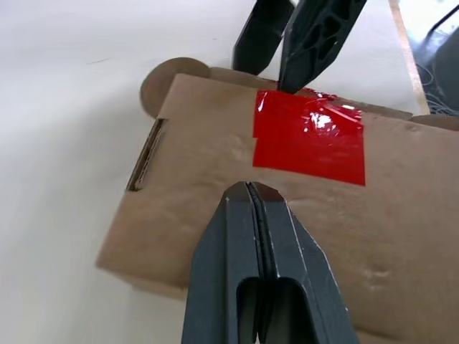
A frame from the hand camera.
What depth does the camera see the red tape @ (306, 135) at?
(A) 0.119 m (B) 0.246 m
A
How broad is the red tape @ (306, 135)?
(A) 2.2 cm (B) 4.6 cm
B
